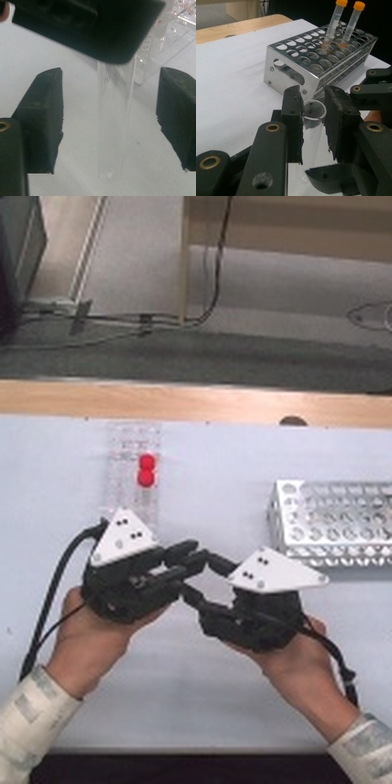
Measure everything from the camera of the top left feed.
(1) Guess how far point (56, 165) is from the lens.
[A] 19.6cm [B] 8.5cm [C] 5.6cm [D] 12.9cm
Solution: A
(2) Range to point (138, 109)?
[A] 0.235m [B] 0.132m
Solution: A
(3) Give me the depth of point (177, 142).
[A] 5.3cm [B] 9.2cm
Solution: B
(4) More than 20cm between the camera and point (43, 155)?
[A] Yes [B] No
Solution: B
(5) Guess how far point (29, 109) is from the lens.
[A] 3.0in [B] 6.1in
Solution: A
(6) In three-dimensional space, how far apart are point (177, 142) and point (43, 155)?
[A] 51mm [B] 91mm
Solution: A
